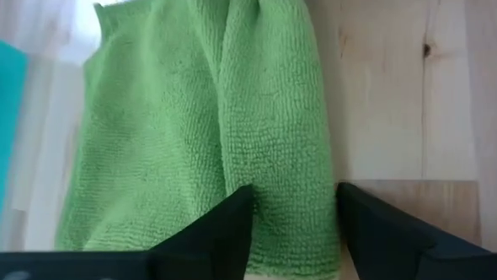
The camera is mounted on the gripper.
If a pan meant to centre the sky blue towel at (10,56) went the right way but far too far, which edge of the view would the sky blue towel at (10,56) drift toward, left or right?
Right
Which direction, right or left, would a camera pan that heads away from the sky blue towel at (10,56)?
Right
